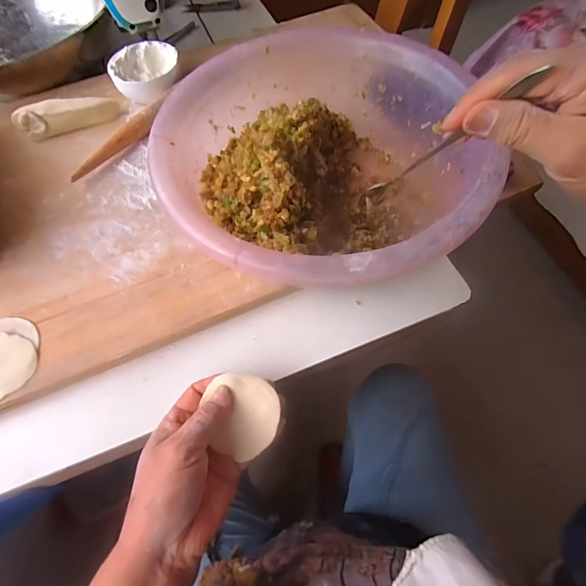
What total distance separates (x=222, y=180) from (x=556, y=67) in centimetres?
24.8

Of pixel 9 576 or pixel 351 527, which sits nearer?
pixel 351 527

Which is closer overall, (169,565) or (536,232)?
(169,565)

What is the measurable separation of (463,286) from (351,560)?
10.24 inches

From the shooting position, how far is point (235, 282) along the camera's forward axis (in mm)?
364

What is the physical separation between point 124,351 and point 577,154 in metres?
0.360

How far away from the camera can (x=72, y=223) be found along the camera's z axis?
40.8 centimetres

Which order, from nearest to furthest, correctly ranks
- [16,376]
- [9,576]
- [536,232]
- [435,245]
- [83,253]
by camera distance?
[435,245]
[16,376]
[83,253]
[9,576]
[536,232]

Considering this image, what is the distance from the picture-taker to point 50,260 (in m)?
0.391

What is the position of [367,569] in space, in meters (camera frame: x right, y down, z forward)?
(0.053, 0.195, 0.257)

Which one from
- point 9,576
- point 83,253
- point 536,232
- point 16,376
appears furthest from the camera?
point 536,232

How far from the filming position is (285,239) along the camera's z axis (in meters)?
0.273

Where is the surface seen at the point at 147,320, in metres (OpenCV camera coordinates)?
(-0.140, 0.027, 0.349)

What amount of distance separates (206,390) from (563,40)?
1167 millimetres

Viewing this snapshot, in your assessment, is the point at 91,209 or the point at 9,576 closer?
the point at 91,209

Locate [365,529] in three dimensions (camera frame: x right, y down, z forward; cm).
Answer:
(8.1, 26.5, 40.8)

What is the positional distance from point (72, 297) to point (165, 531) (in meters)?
0.244

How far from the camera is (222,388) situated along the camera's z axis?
302mm

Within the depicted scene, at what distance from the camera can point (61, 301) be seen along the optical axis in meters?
0.366

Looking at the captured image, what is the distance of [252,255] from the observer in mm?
253

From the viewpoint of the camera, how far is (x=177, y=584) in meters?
0.252

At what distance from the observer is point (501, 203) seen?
3.978ft

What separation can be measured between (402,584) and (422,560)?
1.7cm
